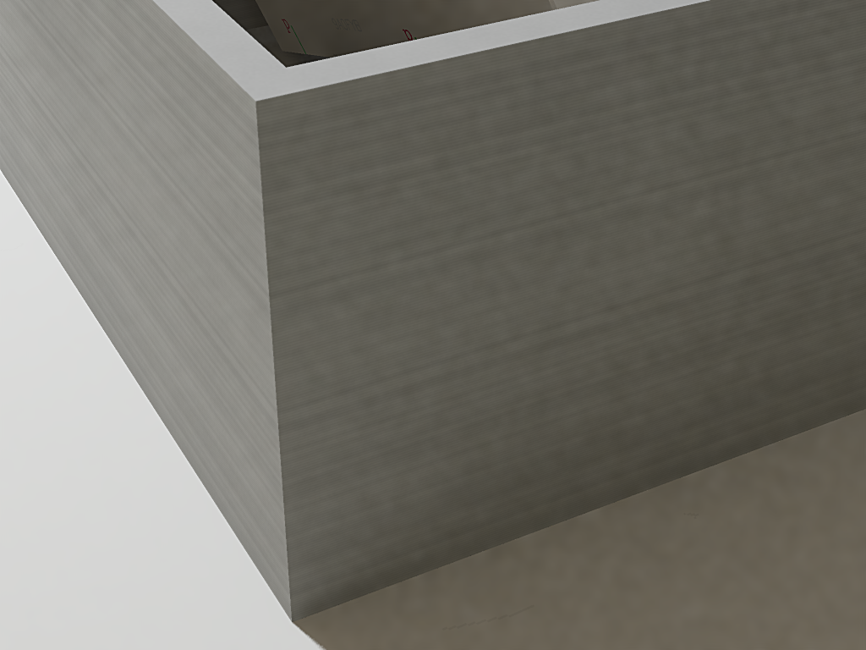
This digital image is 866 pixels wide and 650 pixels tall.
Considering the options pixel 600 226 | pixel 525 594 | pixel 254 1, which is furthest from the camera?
pixel 254 1

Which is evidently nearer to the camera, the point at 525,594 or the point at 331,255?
the point at 331,255

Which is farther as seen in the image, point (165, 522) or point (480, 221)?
point (165, 522)

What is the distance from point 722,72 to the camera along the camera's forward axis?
0.302 metres

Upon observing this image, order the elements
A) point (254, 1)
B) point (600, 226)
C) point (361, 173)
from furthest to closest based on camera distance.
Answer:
1. point (254, 1)
2. point (600, 226)
3. point (361, 173)

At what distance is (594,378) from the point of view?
32.8 cm

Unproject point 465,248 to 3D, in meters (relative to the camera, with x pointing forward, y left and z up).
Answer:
(0.292, -0.006, 0.015)

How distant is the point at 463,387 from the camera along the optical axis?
1.018 feet

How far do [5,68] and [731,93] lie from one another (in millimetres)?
225

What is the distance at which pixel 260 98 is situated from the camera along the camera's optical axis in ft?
0.835

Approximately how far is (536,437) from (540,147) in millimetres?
70

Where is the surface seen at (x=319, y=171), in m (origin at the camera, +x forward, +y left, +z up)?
(0.267, 0.020, 0.027)

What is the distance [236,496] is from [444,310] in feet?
0.232

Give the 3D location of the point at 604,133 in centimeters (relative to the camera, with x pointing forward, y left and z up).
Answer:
(29.4, -3.3, 3.7)

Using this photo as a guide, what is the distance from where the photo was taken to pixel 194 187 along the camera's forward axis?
0.299 meters

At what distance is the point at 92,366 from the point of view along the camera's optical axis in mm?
398

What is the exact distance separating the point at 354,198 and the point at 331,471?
0.061 m

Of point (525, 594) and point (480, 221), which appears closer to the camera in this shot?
point (480, 221)

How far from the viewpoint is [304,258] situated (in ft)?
0.901

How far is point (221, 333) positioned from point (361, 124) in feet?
0.210

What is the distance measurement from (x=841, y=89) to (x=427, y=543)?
0.428ft

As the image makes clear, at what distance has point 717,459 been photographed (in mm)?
363

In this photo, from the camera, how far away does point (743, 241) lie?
0.329m
